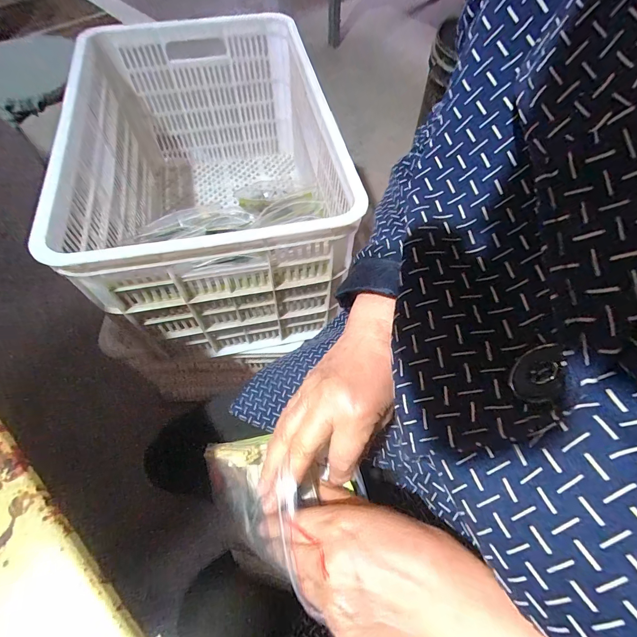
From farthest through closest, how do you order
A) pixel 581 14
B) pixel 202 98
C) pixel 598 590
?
pixel 202 98 > pixel 581 14 > pixel 598 590

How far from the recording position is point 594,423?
4.66 inches

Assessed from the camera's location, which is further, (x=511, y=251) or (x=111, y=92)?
(x=111, y=92)

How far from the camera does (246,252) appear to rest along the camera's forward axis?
18.20 inches

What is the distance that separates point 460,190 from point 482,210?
19 millimetres

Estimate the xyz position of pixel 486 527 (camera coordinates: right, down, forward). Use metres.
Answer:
(0.066, 0.082, 0.135)

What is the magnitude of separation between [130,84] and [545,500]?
1.015m

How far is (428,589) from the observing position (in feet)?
0.623

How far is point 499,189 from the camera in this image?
174mm

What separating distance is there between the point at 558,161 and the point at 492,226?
40mm

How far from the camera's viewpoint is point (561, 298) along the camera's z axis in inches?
5.49

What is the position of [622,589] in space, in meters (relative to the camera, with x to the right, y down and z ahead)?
(0.091, 0.081, 0.103)

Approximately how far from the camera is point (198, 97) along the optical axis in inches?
32.02

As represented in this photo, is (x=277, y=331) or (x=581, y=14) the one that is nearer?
(x=581, y=14)

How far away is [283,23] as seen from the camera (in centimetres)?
73.0

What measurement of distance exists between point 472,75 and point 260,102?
795mm

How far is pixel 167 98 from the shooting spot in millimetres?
804

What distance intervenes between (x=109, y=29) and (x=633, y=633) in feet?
3.320

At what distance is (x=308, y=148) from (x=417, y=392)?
68.7 centimetres

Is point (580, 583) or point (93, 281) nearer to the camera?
point (580, 583)

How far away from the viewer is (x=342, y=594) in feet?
0.659

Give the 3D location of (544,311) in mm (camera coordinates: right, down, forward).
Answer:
(93, -3, 144)

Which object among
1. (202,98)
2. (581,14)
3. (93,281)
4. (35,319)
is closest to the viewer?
(581,14)
